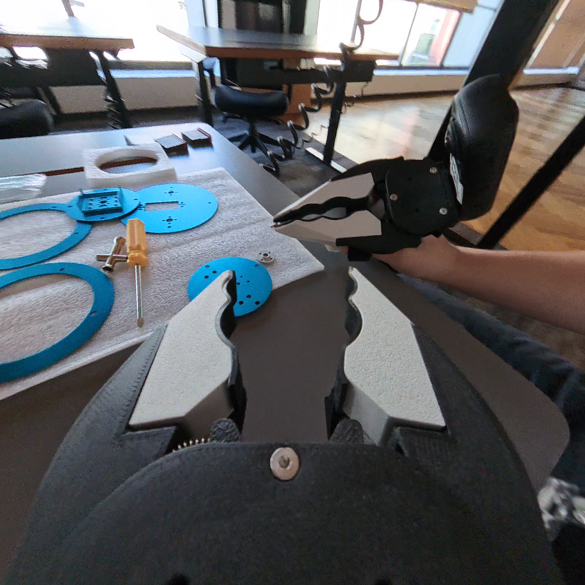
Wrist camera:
What's the distance to the small silver hub seen at (265, 256) from the camera position? No need to be exact. Spell it out.
Answer: twenty-seven centimetres
How far away from the viewer does the spot at (335, 376) sit? No need to be exact. Spell it out.
Answer: nineteen centimetres
Check if the metal cross wrench seen at (112, 254) is closer to camera than the blue bracket seen at (101, 201). Return a boolean.
Answer: true
Tell me the distance between the camera and the dark table seen at (284, 354). No need to be exact. Spell it out.
Answer: twenty centimetres
So how far is the spot at (335, 376) from the slotted blue disc seen at (177, 208)? No need to be exact. Spell it out.
Answer: twenty-nine centimetres
whats closer to the camera the white foam sheet seen at (221, 249) or the slotted blue disc seen at (177, 208)
Answer: the white foam sheet
What's the 3D distance the yellow screwdriver seen at (136, 241) to the white foam sheet seen at (221, 249)? No need to be exact. Spell it out.
Answer: eight centimetres
